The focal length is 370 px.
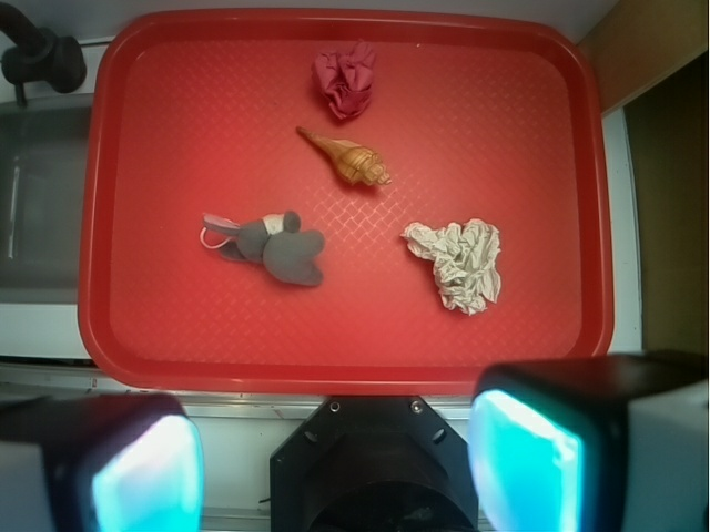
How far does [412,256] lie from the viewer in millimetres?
271

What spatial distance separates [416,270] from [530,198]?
10.8cm

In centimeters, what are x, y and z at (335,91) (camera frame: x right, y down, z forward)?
(-0.1, -13.0, 26.1)

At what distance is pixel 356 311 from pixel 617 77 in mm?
271

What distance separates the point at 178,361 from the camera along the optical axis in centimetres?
25.7

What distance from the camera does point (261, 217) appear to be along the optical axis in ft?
0.880

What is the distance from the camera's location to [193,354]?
0.258 m

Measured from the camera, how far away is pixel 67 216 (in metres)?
0.265

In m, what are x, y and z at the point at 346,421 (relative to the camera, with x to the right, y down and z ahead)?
(0.007, 0.103, 0.249)

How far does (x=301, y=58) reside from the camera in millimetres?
281

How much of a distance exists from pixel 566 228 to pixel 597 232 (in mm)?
22

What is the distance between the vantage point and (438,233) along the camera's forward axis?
252 millimetres

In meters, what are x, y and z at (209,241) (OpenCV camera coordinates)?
(-0.093, -0.022, 0.265)

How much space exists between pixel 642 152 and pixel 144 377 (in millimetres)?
424

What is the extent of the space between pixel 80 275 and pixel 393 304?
22.3 cm

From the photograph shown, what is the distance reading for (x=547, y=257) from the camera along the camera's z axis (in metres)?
0.276

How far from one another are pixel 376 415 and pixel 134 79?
0.313 meters

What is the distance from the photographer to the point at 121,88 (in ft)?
0.888
